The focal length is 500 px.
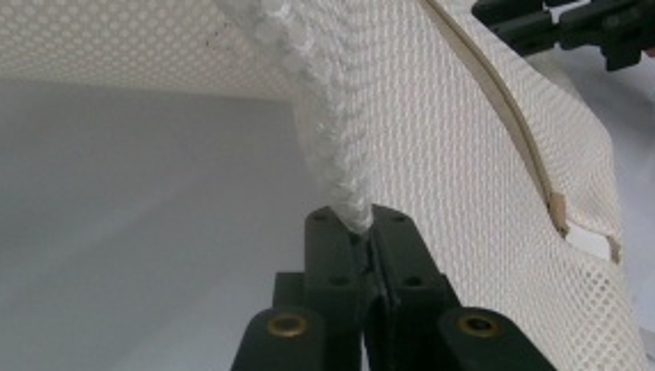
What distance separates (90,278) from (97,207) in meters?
0.027

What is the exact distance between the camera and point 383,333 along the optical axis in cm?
8.3

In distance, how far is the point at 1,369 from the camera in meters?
0.137

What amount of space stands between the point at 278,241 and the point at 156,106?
0.077 meters

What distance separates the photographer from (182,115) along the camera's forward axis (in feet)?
0.688

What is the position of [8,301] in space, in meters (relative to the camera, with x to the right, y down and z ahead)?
(-0.100, 0.036, 0.148)

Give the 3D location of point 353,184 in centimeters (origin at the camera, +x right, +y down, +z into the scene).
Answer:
(0.5, 0.0, 9.7)

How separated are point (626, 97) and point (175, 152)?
305mm

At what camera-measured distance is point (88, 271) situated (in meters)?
0.161

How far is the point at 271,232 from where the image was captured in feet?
0.636

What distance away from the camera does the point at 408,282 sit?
0.080m

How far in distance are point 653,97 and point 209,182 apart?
0.326 metres

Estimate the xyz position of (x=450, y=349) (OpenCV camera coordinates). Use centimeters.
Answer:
(1.6, 2.2, 6.6)

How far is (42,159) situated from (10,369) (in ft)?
0.247

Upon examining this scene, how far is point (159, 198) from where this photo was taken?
0.185 meters

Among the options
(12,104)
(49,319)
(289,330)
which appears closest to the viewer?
(289,330)

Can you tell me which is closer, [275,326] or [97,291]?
[275,326]

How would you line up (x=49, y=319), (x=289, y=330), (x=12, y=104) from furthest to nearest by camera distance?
1. (x=12, y=104)
2. (x=49, y=319)
3. (x=289, y=330)

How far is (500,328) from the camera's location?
2.77 inches

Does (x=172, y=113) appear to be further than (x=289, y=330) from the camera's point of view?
Yes

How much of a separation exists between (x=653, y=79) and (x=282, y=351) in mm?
407

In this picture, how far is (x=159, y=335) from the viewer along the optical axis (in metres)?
0.158

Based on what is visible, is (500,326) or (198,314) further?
(198,314)
